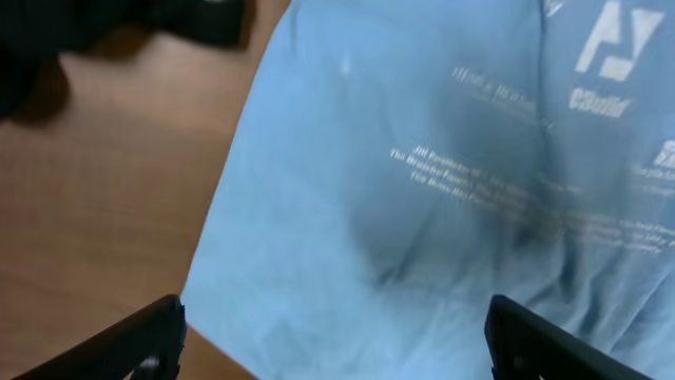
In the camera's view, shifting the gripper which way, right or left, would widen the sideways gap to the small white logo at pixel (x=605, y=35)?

Left.

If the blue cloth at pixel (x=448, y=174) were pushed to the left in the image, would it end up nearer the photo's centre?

Yes.

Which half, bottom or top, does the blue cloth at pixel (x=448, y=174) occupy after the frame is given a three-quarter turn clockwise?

Top.

